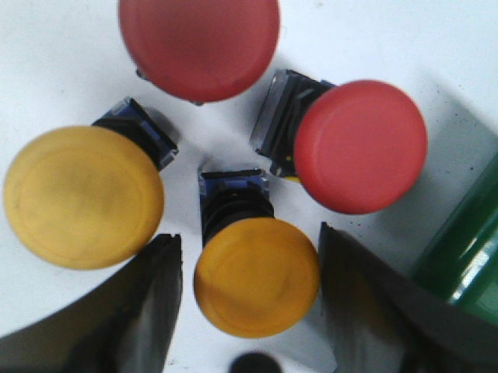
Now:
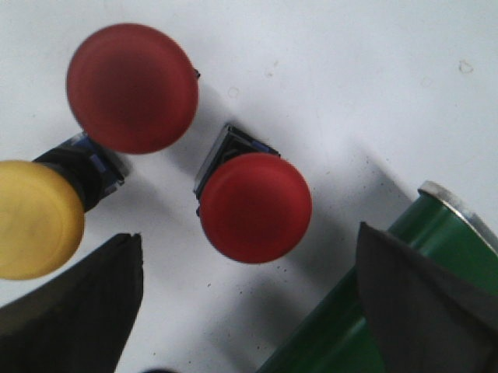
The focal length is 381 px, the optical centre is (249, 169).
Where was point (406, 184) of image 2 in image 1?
[482, 111]
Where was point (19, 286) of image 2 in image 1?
[77, 284]
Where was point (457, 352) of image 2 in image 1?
on the gripper
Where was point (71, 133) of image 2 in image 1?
[108, 105]
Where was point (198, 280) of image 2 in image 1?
hidden
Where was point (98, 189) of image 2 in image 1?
[155, 159]
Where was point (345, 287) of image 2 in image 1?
[458, 227]
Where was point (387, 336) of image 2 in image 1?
on the gripper
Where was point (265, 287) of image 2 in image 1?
hidden
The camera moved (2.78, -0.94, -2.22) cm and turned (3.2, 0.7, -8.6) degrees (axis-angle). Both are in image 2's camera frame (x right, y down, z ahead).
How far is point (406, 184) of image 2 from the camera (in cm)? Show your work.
In image 1: (482, 111)
Lens distortion: small
With the camera's turn undone = (482, 111) rotated by (-3.2, -0.7, 8.6) degrees = (479, 168)
Shift in x = 479 - 406 = 73 px
Pixels from centre = 479 - 249 = 230 px
Depth = (focal length * move right - pixels from centre * move ahead) / shift = (381 * 2.78 - 230 * (-2.22)) / 73 = (1059.18 - (-510.6)) / 73 = 1569.78 / 73 = 21.5 cm
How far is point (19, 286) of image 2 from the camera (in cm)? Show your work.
In image 1: (77, 284)
Lens distortion: small
With the camera's turn undone = (77, 284) rotated by (-3.2, -0.7, 8.6) degrees = (51, 280)
Shift in x = 51 - 19 = 32 px
Pixels from centre = 51 - 249 = -198 px
Depth = (focal length * move right - pixels from centre * move ahead) / shift = (381 * 2.78 - (-198) * (-2.22)) / 32 = (1059.18 - 439.56) / 32 = 619.62 / 32 = 19.4 cm
